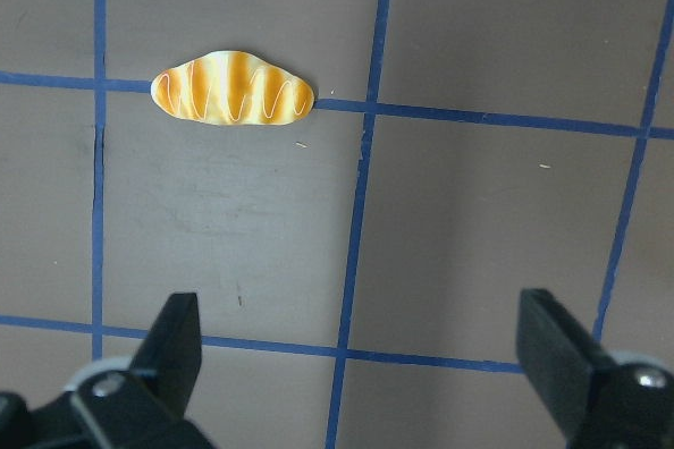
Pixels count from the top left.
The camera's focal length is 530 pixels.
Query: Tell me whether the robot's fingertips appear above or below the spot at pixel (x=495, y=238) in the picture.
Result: Below.
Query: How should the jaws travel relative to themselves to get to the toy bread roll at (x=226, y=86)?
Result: 3.7 inches left, 2.1 inches up and 11.3 inches forward.
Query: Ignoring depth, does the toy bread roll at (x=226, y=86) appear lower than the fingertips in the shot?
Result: No.
